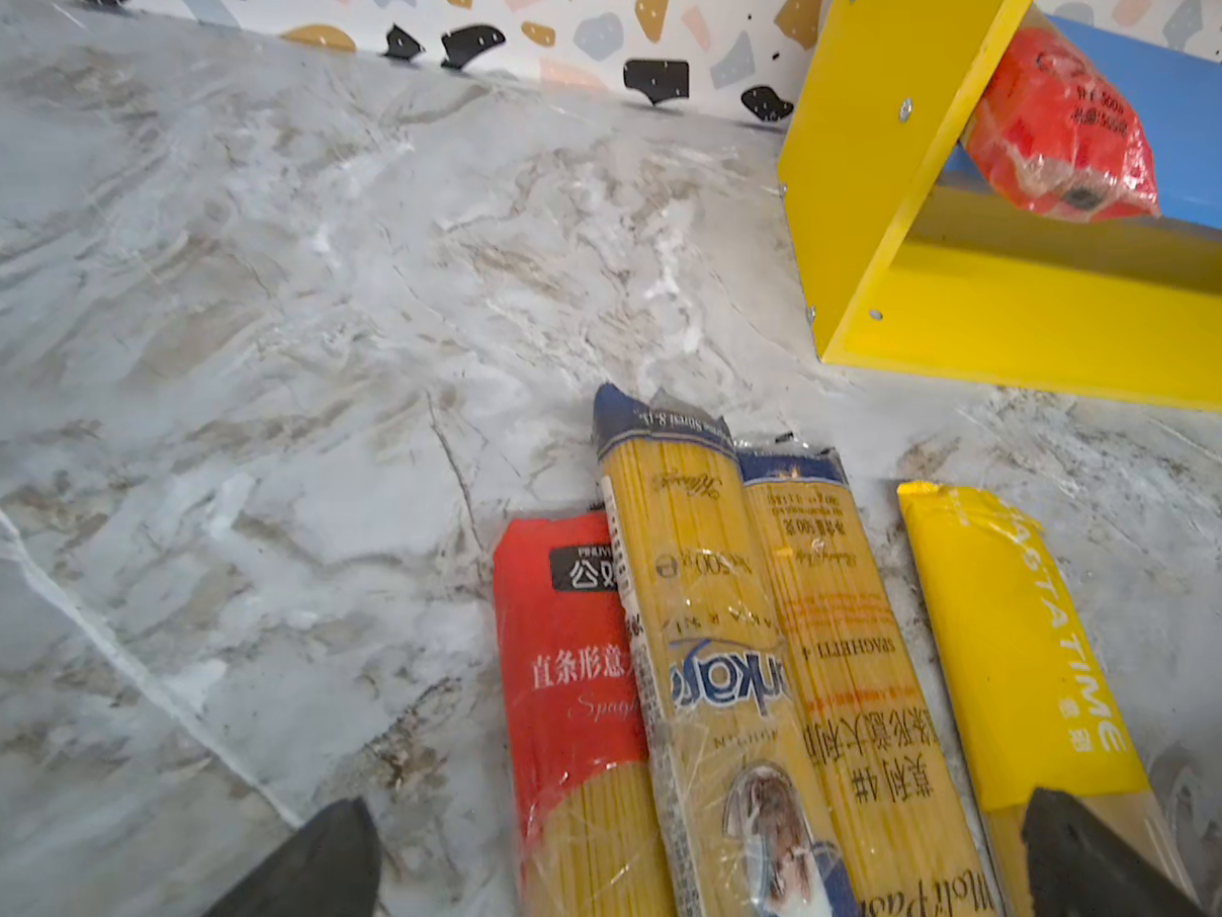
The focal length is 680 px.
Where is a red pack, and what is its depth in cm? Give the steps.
Pixel: (559, 613)
Edges: (504, 690), (632, 675)
Span in pixels = √((632 - 504)² + (690 - 675)²) = 129 px
Real span ≈ 4.8 cm
Distance = focal length · real span / span in pixels = 680 · 4.8 / 129 = 25.3 cm
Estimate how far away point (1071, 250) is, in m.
0.564
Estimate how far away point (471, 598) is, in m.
0.296
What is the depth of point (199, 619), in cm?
26.5
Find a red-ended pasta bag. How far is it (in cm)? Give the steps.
Pixel: (1058, 146)
Edges: (993, 73), (1127, 217)
Span in pixels = √((1127 - 993)² + (217 - 73)²) = 197 px
Real span ≈ 8.3 cm
Distance = focal length · real span / span in pixels = 680 · 8.3 / 197 = 28.6 cm
